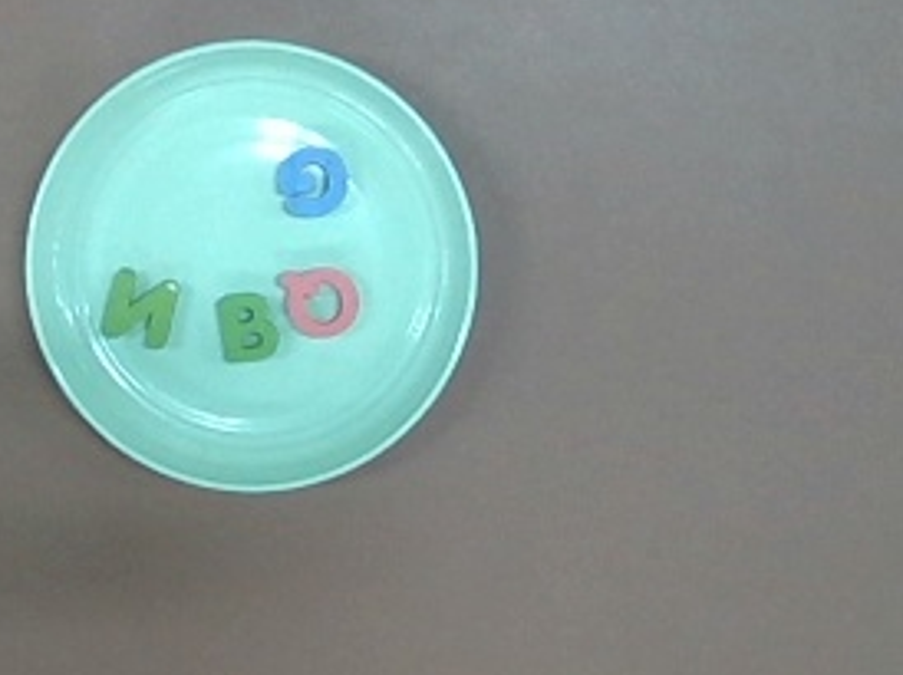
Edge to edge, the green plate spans 0.20 m.
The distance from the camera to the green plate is 0.58 m.
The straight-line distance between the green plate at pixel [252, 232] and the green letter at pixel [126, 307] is 0.07 m.
